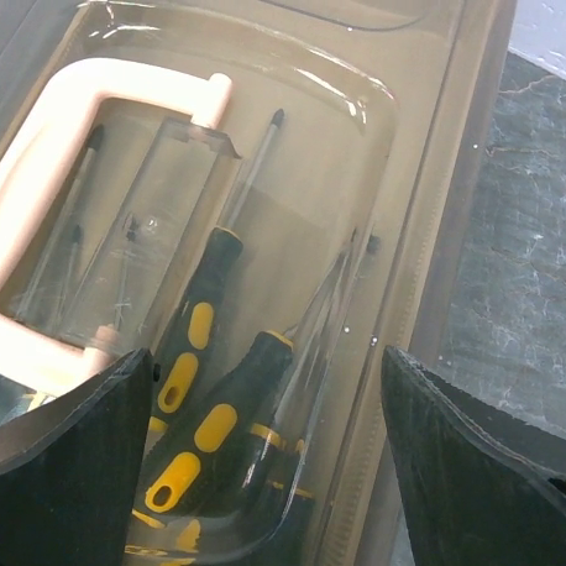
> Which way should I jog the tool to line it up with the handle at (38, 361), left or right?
From what I can see, left.
